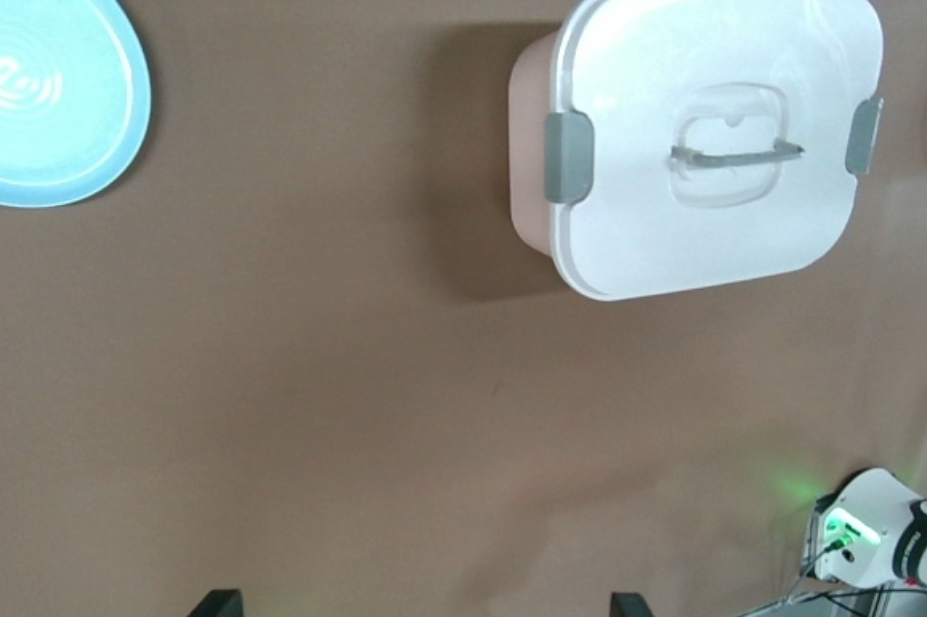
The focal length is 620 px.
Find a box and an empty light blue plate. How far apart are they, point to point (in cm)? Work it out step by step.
Box: pixel (701, 207), depth ≈ 52.9 cm
Empty light blue plate: pixel (36, 96), depth ≈ 45.6 cm
Gap across the image ≈ 52.3 cm
Depth gap = 52.9 − 45.6 = 7.3 cm
Distance = √(gap across the image² + depth gap²) = √(52.3² + 7.3²) = 52.8 cm
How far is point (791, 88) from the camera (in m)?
0.520
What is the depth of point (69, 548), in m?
0.591
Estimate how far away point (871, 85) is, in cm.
54.9
